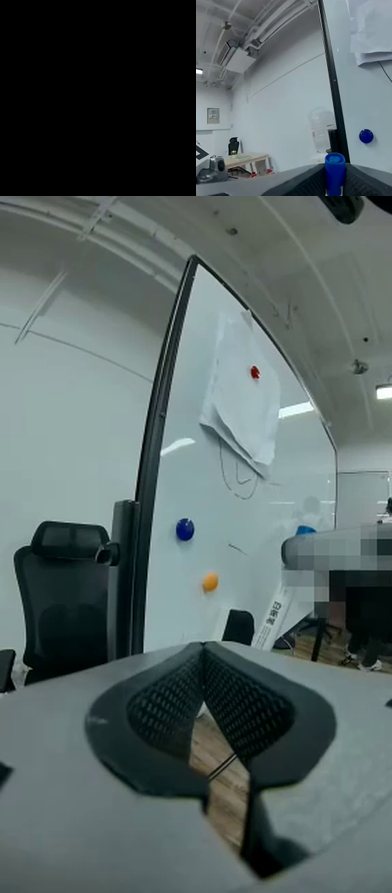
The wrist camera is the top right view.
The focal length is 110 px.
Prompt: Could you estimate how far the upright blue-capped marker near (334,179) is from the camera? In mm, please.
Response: 82 mm.

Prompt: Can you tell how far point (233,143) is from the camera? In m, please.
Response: 3.39 m.

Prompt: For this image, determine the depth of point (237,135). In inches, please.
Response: 145 in.

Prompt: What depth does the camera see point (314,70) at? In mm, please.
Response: 1572 mm.

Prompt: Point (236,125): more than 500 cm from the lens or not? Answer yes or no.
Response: No.

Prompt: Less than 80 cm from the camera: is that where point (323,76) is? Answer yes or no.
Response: No.

